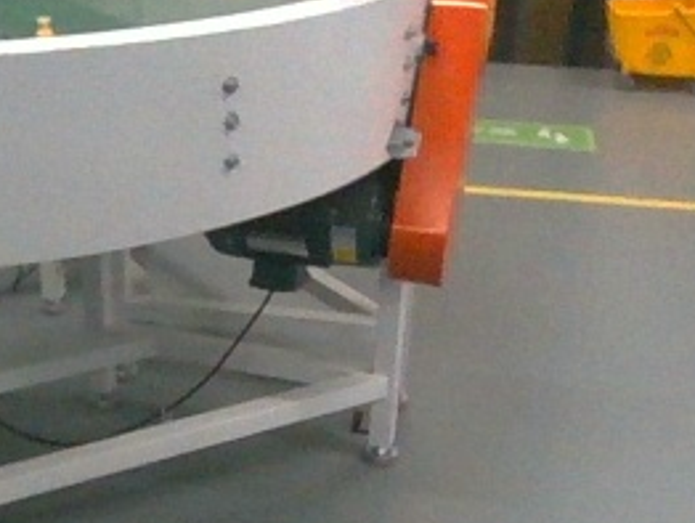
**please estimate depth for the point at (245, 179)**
around 129.8 centimetres

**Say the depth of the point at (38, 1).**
around 160.4 centimetres

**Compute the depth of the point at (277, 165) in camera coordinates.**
around 133.0 centimetres

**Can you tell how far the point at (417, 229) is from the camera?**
around 156.4 centimetres

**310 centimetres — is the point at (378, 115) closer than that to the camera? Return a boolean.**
true

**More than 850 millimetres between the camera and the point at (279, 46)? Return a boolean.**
true

